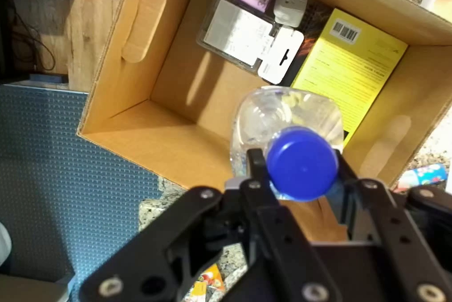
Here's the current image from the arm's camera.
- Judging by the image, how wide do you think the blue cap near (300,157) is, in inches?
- 1.2 in
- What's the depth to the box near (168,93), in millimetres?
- 646 mm
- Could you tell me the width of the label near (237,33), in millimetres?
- 100 mm
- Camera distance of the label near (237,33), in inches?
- 23.1 in
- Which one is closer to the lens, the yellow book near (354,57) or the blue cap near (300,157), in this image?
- The blue cap
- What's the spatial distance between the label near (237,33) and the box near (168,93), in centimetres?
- 17.8 cm
